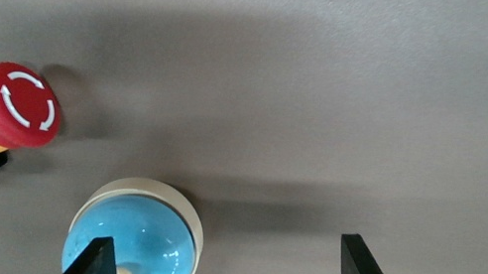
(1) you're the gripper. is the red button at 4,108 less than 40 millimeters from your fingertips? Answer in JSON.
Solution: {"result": false}
